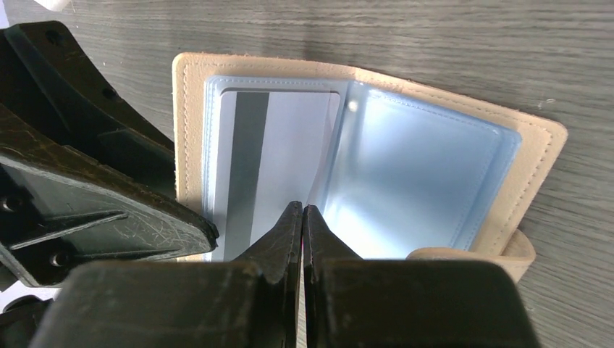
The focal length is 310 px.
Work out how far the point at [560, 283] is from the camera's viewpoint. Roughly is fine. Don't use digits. Twelve centimetres
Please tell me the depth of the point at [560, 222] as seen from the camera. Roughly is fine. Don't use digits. Eleven centimetres
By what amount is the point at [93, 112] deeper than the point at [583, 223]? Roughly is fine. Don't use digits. Three centimetres
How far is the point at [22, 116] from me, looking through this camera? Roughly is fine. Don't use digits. Twelve centimetres
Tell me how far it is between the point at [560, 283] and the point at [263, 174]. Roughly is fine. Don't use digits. Twelve centimetres
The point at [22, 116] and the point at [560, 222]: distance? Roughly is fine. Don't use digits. Twenty-one centimetres
